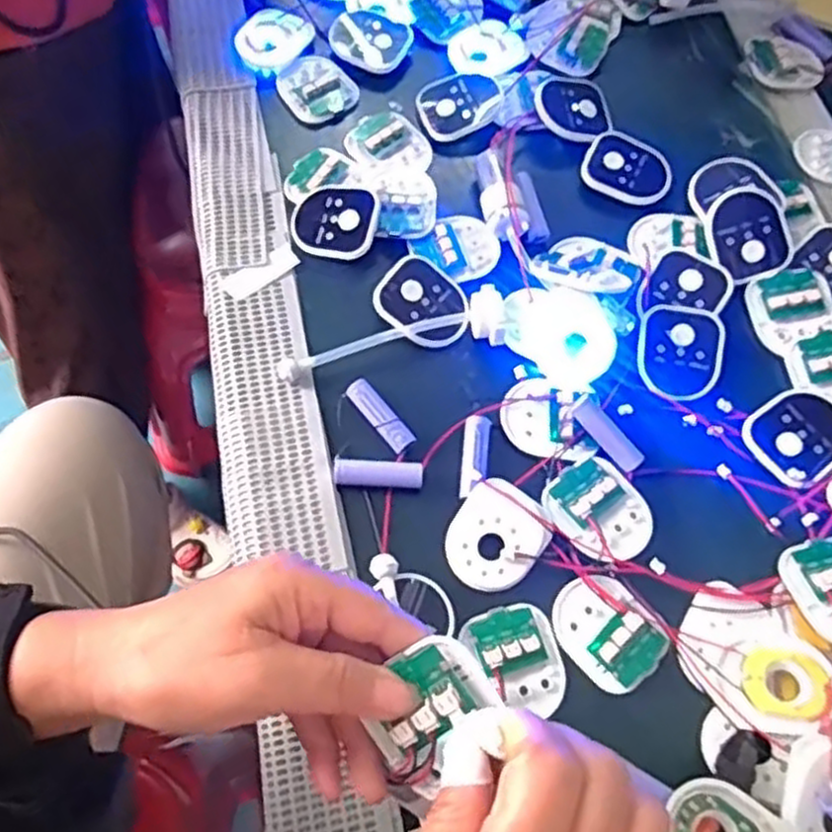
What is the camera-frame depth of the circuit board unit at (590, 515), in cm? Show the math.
Edges: (560, 471), (641, 552)
Real size across the view ~ 6.3 cm
Size in the image = sqrt((641 - 560)**2 + (552 - 471)**2) = 115 px
Focal length ~ 780 px
Depth = focal length * real size / size in the image = 780 * 6.3 / 115 = 42.7 cm
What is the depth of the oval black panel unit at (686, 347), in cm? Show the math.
Edges: (681, 306), (681, 402)
Real size across the view ~ 5.8 cm
Size in the image = 402 - 306 = 96 px
Depth = focal length * real size / size in the image = 780 * 5.8 / 96 = 47.1 cm
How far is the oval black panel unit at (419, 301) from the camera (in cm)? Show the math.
Edges: (385, 274), (463, 335)
Real size across the view ~ 6.1 cm
Size in the image = sqrt((463 - 385)**2 + (335 - 274)**2) = 99 px
Depth = focal length * real size / size in the image = 780 * 6.1 / 99 = 48.1 cm
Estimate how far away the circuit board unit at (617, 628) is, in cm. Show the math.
Edges: (564, 585), (648, 678)
Real size across the view ~ 6.6 cm
Size in the image = sqrt((648 - 564)**2 + (678 - 585)**2) = 125 px
Depth = focal length * real size / size in the image = 780 * 6.6 / 125 = 41.2 cm
